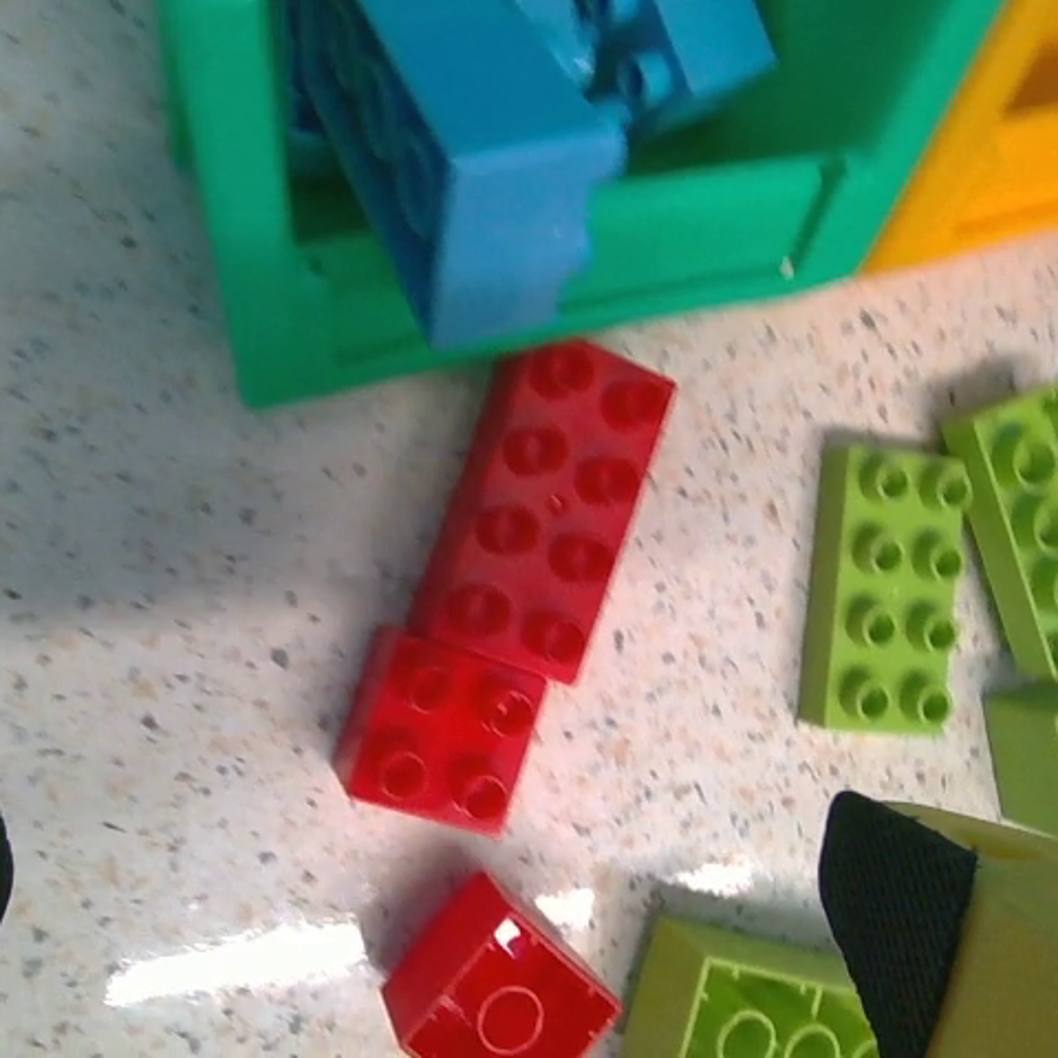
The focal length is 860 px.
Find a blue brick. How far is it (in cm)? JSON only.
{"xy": [474, 153], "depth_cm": 9.3}
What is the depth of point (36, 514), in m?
0.161
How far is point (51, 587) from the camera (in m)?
0.162
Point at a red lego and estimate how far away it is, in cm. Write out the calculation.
Position in the image: (532, 534)
Edge pixels: (490, 654), (596, 348)
Span in pixels = sqrt((596 - 490)^2 + (654 - 348)^2) = 324 px
Physical span ≈ 6.2 cm
Distance = focal length * physical span / span in pixels = 860 * 6.2 / 324 = 16.5 cm
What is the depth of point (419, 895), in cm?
17.7
